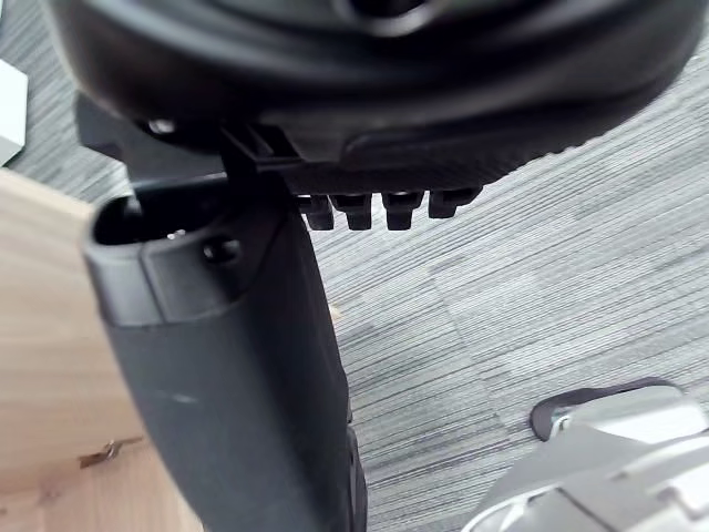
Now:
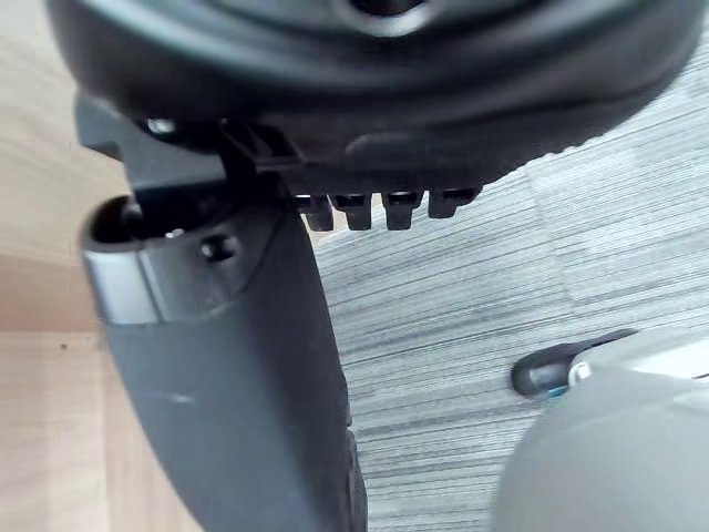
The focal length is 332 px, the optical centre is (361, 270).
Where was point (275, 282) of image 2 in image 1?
on the gripper
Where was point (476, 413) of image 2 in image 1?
out of view
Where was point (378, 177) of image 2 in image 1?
on the gripper
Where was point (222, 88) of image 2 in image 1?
on the gripper
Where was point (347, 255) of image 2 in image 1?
hidden
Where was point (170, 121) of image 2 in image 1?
on the gripper
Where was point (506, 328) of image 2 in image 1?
[448, 459]
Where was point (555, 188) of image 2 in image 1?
[472, 309]
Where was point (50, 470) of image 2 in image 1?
out of view
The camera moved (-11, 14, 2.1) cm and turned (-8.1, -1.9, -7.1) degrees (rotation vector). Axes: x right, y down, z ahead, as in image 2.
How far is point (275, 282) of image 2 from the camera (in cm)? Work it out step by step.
Match in image 1: it moves with the camera, so can't triangulate
Estimated depth ≈ 6.1 cm
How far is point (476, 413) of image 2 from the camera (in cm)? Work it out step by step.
Match in image 1: out of view, so can't triangulate
Estimated depth ≈ 52.4 cm
